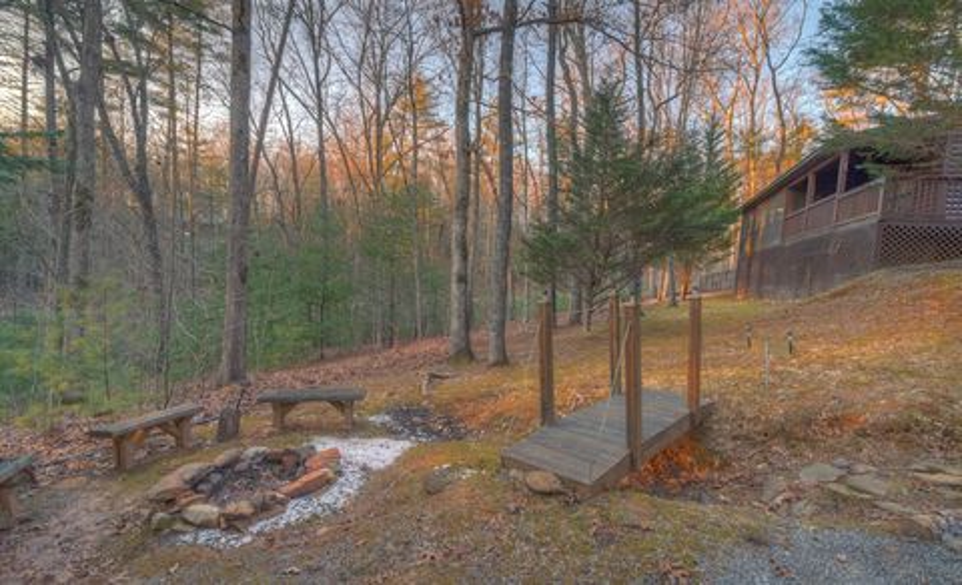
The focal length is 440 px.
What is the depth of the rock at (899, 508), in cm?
297.1
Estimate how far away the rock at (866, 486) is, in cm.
330.4
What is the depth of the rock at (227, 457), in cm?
386.9
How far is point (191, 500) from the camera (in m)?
3.348
